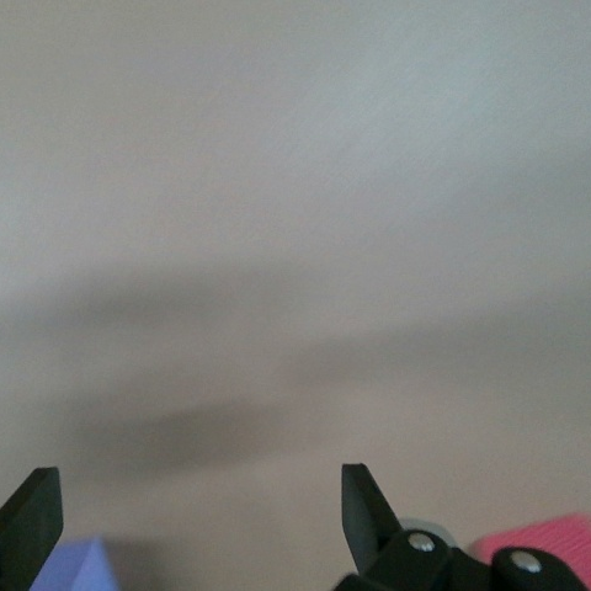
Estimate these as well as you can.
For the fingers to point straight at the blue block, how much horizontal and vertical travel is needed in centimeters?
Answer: left by 8.2 / down by 11.4
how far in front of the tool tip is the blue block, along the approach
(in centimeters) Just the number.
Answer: 10.7
